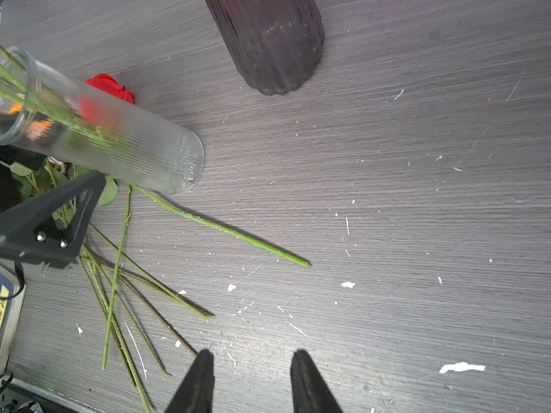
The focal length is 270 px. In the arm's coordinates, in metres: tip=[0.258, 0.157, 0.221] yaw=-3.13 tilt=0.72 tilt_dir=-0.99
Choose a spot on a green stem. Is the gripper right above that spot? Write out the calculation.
Green stem: pixel (301, 262)
Spot straight below the gripper: (251, 363)
Gap right in the image ≈ -0.036 m, ignoring height (the point only appears right of the landing spot because of the viewpoint)
Gap up in the image ≈ 0.020 m
Image right, in the arm's axes = (cos(yaw), sin(yaw)) = (cos(-3.13), sin(-3.13)) = (-1.000, -0.012)
Image up, in the arm's axes = (-sin(yaw), cos(yaw)) = (0.012, -1.000)
Move = gap right × image right + gap up × image up = -0.036 × (-1.000, -0.012) + 0.020 × (0.012, -1.000) = (0.036, -0.020) m
Goal = tip + move = (0.258, 0.157) + (0.036, -0.020) = (0.294, 0.137) m
Length of the move = √(0.036² + (-0.020)²) = 0.041 m
Lined up (within 0.02 m)? 0.041 ≥ 0.02, so no
